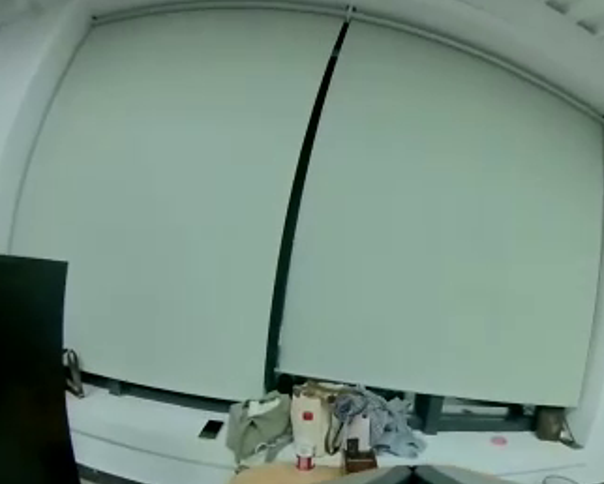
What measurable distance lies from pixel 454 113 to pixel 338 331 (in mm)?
1255

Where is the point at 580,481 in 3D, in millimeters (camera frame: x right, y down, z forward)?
(1481, 1292, 673)

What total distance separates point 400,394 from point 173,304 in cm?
118.6

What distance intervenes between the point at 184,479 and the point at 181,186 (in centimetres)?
127.4

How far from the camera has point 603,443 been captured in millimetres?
718

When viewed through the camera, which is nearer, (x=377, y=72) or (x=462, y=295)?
(x=462, y=295)

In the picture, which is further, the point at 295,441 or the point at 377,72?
the point at 377,72

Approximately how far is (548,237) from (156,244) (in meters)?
1.957

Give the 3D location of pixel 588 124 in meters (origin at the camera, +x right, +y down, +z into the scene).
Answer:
(1.708, -0.923, 1.241)

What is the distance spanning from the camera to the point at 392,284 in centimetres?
123.5

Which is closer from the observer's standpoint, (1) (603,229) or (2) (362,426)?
(2) (362,426)

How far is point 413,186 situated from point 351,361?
879 mm

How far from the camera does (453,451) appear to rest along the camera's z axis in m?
0.941

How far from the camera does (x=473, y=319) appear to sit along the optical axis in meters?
1.140

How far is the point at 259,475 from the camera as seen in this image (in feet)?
2.344

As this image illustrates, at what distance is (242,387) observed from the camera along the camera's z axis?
3.973 ft

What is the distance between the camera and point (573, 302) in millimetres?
1061

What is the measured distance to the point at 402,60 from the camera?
4.602 ft

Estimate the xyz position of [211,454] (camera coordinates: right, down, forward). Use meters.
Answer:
(-0.429, 0.812, 0.973)

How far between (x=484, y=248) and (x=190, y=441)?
1587 mm

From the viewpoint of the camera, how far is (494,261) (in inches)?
46.23
